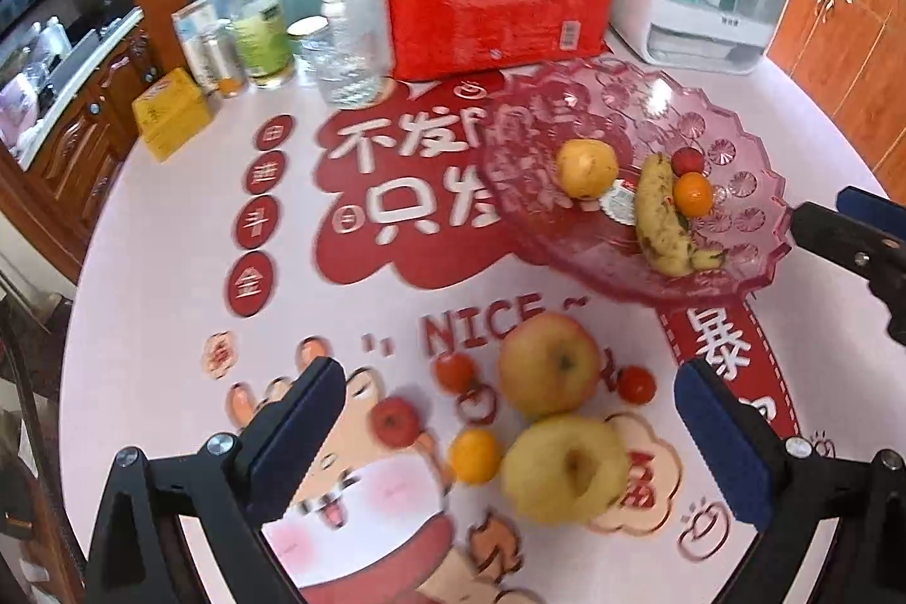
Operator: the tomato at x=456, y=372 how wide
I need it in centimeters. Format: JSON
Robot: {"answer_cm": 2.7}
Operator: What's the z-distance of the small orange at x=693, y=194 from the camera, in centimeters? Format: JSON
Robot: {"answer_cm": 30.9}
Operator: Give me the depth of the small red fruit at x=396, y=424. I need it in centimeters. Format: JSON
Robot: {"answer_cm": 21.4}
